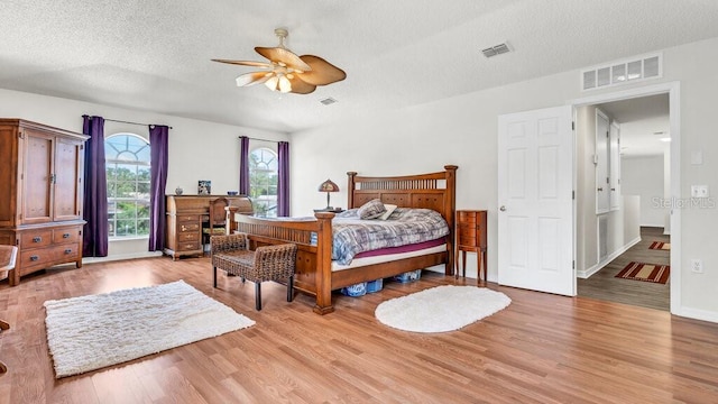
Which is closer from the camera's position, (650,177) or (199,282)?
(199,282)

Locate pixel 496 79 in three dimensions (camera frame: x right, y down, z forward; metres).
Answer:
(1.74, -1.56, 4.40)

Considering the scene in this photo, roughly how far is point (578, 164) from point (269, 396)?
187 inches

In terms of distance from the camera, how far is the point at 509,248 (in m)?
4.39

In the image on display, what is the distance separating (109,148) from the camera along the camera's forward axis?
6.00 meters

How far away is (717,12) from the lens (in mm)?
2857

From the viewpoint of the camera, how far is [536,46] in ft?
11.7

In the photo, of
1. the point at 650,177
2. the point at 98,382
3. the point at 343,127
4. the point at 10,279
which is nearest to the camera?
the point at 98,382

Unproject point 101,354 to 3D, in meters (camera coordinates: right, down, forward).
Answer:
(-1.79, 1.06, 2.41)

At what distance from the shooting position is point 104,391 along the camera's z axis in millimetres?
2002

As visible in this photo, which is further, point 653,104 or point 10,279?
point 653,104

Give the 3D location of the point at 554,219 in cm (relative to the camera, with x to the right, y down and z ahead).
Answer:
(228, 20, 405)

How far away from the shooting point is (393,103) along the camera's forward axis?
560cm

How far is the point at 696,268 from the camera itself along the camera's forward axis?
3287mm

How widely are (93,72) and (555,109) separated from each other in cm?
565

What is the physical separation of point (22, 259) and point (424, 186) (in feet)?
17.9

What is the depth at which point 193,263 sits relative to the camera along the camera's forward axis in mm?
5770

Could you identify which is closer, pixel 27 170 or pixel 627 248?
pixel 27 170

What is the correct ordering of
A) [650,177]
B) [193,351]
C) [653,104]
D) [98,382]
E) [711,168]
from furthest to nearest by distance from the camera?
[650,177]
[653,104]
[711,168]
[193,351]
[98,382]

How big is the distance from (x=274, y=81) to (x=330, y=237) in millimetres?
1594

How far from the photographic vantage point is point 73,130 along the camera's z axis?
553 centimetres

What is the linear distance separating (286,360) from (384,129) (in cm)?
447

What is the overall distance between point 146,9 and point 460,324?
3844 mm
